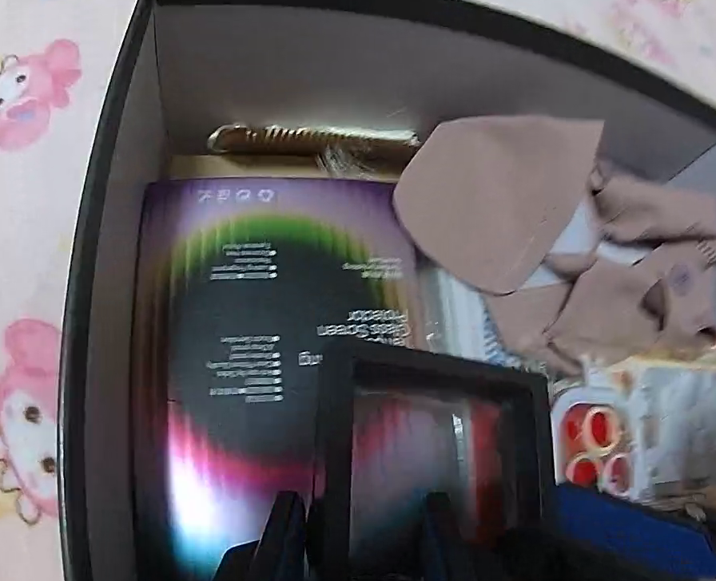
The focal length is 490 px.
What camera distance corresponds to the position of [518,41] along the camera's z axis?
0.587ft

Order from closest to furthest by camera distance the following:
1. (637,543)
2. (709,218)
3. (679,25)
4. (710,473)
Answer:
(637,543), (710,473), (709,218), (679,25)

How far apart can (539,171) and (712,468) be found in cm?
16.1

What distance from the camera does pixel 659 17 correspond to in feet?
1.360

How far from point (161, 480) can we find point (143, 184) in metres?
0.105

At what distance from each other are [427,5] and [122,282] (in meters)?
0.146

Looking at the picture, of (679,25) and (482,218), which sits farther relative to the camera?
(679,25)

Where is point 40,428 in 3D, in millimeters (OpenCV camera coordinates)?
(-128, 49, 162)

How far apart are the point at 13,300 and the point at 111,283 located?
0.099m

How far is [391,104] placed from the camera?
20.9 centimetres

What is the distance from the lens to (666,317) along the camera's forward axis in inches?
7.68

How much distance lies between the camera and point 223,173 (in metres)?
0.208

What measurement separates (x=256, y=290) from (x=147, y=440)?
0.063 metres

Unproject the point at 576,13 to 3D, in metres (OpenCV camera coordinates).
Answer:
(0.193, -0.263, 0.366)

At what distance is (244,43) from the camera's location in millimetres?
170

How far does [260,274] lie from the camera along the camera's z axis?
6.75 inches

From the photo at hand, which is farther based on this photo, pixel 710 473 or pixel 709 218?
pixel 709 218

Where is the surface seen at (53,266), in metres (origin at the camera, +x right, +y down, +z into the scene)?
(-0.133, -0.016, 0.187)

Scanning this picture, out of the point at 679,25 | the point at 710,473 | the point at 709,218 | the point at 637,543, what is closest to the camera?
the point at 637,543

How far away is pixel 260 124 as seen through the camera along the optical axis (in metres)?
0.209

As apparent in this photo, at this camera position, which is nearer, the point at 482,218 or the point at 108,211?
the point at 108,211

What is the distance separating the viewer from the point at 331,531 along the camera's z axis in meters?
0.101

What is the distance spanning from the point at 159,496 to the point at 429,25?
0.638 ft
